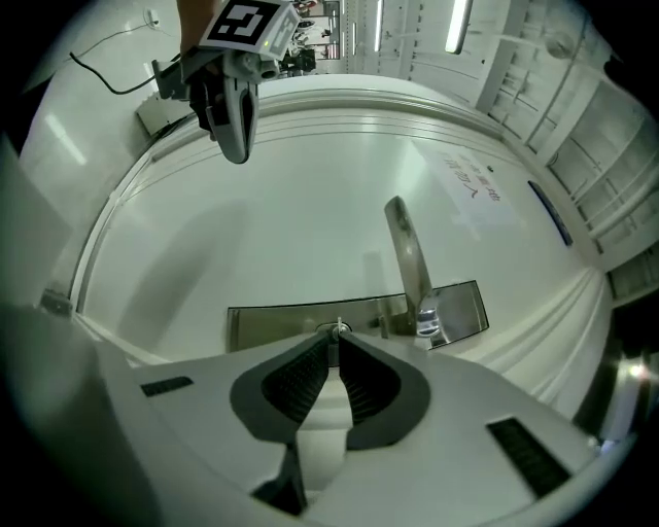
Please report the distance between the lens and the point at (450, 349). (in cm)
14.4 cm.
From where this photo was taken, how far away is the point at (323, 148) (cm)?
32.0 cm.
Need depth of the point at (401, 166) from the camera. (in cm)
28.8 cm.
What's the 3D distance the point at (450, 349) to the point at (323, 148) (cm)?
43.8 cm.
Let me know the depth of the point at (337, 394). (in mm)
122 mm.
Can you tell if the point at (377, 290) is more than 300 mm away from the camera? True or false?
False.
